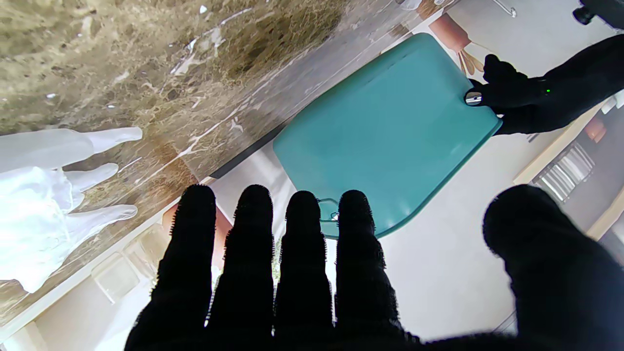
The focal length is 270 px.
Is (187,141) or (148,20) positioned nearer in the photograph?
(148,20)

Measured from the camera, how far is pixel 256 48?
225mm

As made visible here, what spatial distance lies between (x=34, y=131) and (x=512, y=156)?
0.803m

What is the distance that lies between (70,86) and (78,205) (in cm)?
16.7

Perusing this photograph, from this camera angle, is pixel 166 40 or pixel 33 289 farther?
pixel 33 289

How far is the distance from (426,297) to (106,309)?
651 mm

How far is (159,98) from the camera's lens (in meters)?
0.196

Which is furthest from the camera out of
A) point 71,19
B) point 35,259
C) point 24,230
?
point 35,259

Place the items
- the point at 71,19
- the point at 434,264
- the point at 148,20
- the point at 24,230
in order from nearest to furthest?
the point at 71,19 < the point at 148,20 < the point at 24,230 < the point at 434,264

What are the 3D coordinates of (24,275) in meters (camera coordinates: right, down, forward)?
(-0.284, 0.103, 0.266)

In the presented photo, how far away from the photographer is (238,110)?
1.036 ft

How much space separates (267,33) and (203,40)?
2.42 inches

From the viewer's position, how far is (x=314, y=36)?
278 mm

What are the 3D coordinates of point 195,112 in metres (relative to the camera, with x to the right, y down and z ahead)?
(-0.101, -0.057, 0.249)

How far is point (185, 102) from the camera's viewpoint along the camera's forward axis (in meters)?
0.223

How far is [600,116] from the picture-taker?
651 mm

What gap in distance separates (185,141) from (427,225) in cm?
52.9

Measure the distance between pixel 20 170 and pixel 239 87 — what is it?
0.177m

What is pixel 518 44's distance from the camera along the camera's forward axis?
0.675m

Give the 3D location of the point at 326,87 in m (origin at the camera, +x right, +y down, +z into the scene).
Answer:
(0.044, -0.160, 0.493)

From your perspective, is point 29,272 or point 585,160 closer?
point 29,272

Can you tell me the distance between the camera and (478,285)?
57.9 cm

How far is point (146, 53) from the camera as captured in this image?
0.153m
